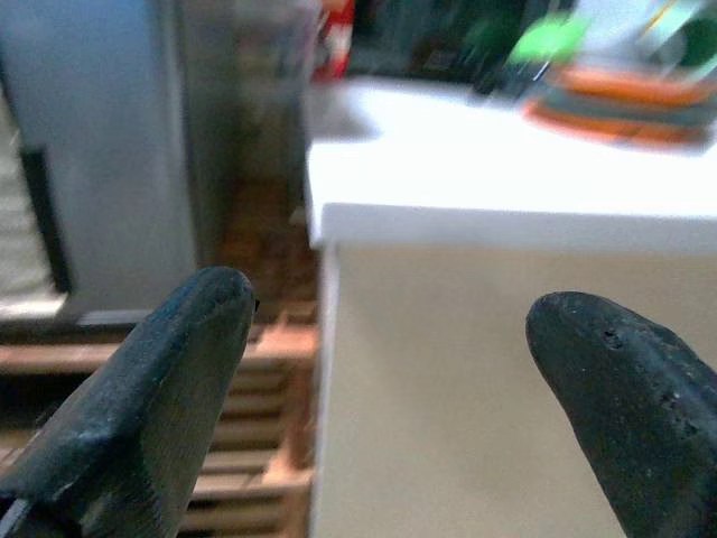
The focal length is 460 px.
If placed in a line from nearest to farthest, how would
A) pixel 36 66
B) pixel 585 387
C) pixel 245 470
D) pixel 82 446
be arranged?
pixel 82 446 → pixel 585 387 → pixel 36 66 → pixel 245 470

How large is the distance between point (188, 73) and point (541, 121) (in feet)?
1.563

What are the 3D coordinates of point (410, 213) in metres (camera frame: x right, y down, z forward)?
(0.037, -0.033, 0.310)

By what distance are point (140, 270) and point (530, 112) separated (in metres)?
0.549

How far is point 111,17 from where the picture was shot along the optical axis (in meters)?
0.283

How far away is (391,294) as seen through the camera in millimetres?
347

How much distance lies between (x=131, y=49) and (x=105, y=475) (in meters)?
0.311

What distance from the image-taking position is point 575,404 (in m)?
0.086

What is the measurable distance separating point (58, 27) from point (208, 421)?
1.006ft

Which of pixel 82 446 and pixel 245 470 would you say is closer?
pixel 82 446

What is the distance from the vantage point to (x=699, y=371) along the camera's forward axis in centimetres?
6.5

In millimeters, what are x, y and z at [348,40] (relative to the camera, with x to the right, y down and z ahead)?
(-12, -410, 842)

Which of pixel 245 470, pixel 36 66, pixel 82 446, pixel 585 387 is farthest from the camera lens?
pixel 245 470

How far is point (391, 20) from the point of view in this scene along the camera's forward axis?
1039 millimetres

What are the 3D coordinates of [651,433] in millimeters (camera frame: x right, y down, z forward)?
(42, 24, 65)

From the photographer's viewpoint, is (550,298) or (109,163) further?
(109,163)

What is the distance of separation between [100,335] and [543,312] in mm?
383

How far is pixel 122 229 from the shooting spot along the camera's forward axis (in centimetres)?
34.4

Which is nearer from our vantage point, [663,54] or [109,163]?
[109,163]

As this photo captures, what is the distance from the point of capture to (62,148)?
0.310 meters

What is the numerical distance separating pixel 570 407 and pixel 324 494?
0.435 metres

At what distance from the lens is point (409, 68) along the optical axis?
0.920 metres

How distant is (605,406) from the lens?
0.076m
